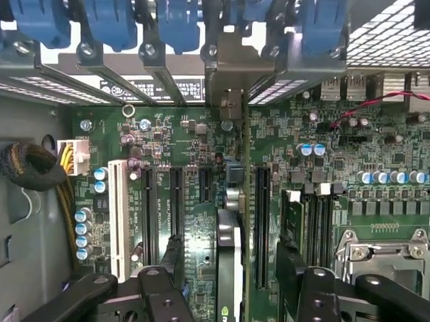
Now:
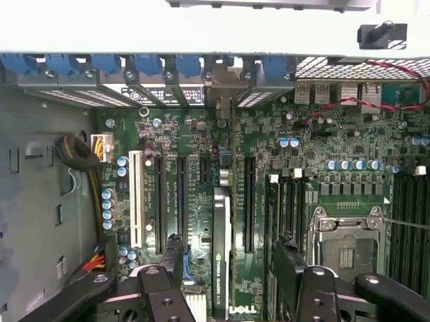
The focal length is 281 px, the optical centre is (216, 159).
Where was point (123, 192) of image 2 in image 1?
[102, 213]
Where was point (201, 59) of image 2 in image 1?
[200, 24]
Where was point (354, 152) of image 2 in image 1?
[393, 161]
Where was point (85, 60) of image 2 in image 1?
[14, 26]
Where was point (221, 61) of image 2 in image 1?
[233, 28]
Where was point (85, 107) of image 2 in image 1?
[50, 105]
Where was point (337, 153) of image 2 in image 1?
[371, 163]
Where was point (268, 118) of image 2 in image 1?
[286, 119]
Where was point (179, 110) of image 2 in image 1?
[174, 109]
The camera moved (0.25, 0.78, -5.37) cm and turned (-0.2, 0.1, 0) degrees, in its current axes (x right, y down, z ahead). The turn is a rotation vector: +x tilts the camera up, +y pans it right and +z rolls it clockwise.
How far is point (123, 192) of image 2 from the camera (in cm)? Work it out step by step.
Match in image 1: (102, 213)
Lens distortion: small
Without the rotation = (102, 213) rotated by (0.2, -0.1, 0) degrees = (102, 212)
Parallax in x = 102 - 123 = -21 px
Pixels from centre = 102 - 216 = -114 px
Depth = (focal length * move right - pixels from centre * move ahead) / parallax = (281 * 0.25 - (-114) * (-5.37)) / (-21) = (70.25 - 612.18) / (-21) = -541.93 / (-21) = 25.8 cm
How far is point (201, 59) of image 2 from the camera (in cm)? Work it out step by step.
Match in image 1: (200, 24)
Lens distortion: small
Without the rotation = (200, 24) rotated by (0.2, -0.1, 0) degrees = (199, 23)
Parallax in y = 23 - 59 = -36 px
Pixels from centre = 23 - 159 = -136 px
Depth = (focal length * move down - pixels from centre * move ahead) / parallax = (281 * 0.78 - (-136) * (-5.37)) / (-36) = (219.18 - 730.32) / (-36) = -511.14 / (-36) = 14.2 cm
